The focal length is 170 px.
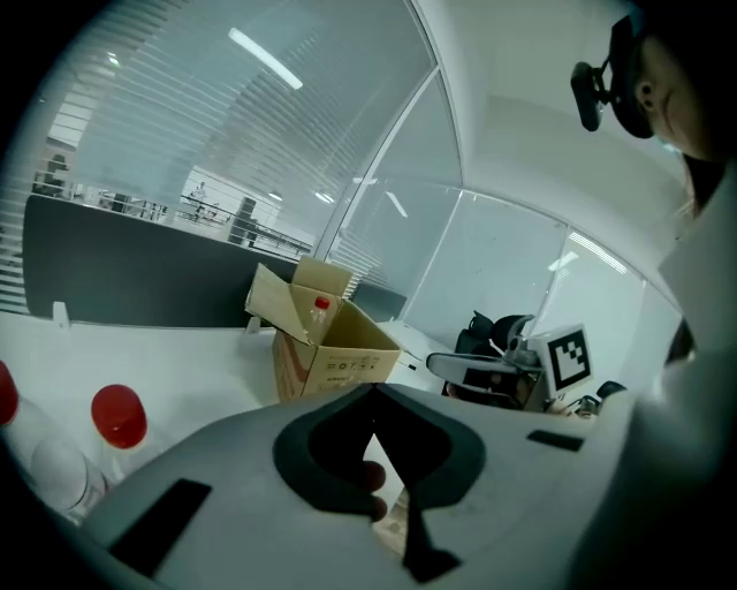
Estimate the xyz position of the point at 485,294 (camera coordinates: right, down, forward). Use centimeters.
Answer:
(106.3, -1.2, 146.2)

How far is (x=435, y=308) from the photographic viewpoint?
1.66 metres

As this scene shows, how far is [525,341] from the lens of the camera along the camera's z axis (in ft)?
0.56

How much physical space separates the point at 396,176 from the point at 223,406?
105.4cm

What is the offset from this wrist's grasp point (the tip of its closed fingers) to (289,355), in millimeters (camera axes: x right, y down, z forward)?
(-159, 57, 183)

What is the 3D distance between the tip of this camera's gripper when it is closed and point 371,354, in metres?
0.19

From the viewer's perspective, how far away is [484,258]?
149.3 centimetres

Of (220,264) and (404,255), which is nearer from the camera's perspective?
(220,264)

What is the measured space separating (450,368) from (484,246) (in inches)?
69.25

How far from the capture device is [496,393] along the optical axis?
0.503 ft

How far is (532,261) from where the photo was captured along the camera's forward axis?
1.27 metres

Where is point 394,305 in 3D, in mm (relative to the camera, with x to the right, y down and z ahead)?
(181, 83, 1389)

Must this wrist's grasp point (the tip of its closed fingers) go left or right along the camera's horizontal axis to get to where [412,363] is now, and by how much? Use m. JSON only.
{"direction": "right", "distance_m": 0.205}

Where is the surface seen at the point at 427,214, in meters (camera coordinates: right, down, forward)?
(0.428, -0.620, 1.229)

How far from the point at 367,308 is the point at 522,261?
4.987ft

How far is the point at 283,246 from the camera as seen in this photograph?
53.4 cm

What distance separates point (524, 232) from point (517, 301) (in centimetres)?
69.2

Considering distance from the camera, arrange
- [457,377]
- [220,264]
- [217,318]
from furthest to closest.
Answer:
[217,318] → [220,264] → [457,377]

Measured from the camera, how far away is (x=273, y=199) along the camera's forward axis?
1.438 ft

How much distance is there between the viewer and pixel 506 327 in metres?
0.65

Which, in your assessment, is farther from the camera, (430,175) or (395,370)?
(430,175)

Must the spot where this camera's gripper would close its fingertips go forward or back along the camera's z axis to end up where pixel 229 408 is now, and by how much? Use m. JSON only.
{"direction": "forward", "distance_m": 0.129}

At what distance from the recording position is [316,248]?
64.3cm

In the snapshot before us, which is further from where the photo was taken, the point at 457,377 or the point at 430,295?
the point at 430,295

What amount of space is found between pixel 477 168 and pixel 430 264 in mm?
1176

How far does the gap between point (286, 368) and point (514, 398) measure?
362mm

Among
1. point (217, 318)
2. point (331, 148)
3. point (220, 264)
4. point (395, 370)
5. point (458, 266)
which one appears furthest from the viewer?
point (458, 266)
